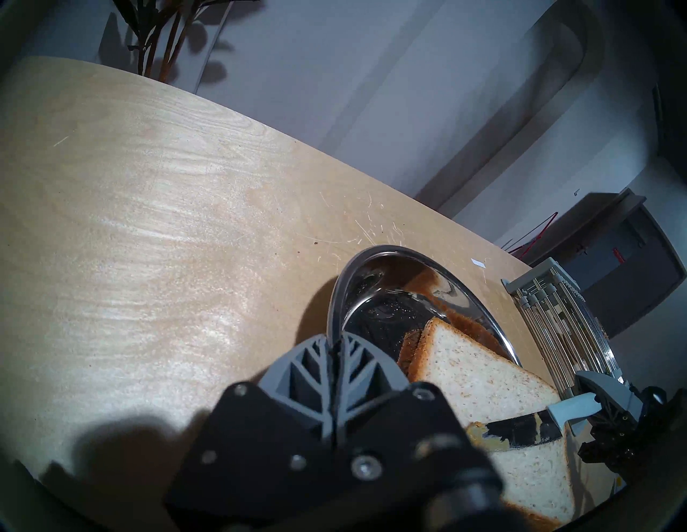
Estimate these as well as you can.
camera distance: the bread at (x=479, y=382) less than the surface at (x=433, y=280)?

yes

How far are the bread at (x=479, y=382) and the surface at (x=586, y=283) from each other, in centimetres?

477 cm

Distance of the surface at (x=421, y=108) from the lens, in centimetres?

139 cm

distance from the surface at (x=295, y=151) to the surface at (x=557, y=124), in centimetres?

234 cm

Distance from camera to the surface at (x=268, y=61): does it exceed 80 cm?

yes

